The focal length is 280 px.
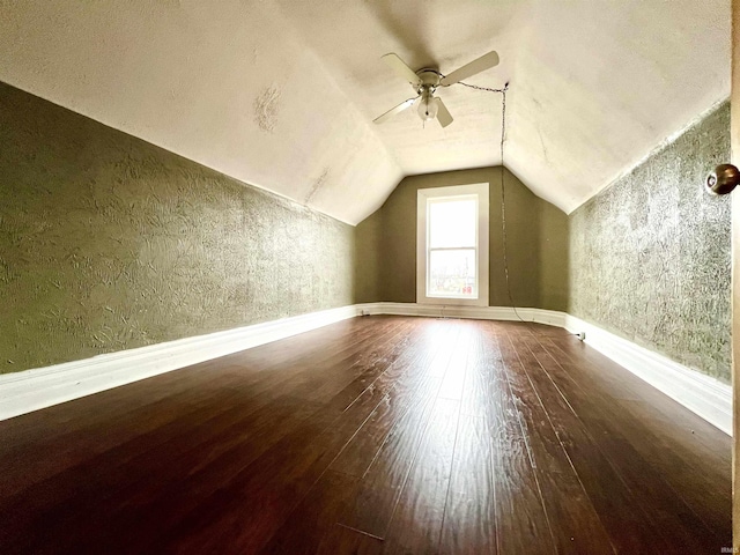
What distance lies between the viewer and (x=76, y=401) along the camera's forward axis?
4.80 ft

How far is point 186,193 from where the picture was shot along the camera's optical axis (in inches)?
82.6

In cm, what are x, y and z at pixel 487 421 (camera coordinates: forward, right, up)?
(125, 52, -64)

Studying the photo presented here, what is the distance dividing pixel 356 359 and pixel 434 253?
117 inches

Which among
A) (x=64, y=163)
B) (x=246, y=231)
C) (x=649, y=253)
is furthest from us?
(x=246, y=231)

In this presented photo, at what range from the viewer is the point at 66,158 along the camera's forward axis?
1492mm

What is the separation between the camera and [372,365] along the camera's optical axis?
206 cm

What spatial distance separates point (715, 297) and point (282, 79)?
2777 mm

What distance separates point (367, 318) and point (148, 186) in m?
3.20

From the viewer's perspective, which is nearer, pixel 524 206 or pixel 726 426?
pixel 726 426

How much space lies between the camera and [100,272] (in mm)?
1618

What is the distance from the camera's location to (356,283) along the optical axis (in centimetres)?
473

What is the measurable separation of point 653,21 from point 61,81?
107 inches

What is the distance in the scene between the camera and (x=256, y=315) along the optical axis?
2.74 m

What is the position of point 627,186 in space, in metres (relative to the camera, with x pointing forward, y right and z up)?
(2.16, 1.96, 0.69)

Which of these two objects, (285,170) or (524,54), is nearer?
(524,54)

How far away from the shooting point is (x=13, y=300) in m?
1.32

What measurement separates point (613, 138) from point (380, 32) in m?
1.75

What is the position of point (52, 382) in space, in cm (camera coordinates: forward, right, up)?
(142, -159, -53)

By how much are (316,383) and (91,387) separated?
4.00ft

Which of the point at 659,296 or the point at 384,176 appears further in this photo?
the point at 384,176

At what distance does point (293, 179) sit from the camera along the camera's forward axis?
116 inches

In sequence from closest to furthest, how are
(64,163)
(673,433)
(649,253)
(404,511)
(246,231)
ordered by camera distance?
(404,511) < (673,433) < (64,163) < (649,253) < (246,231)
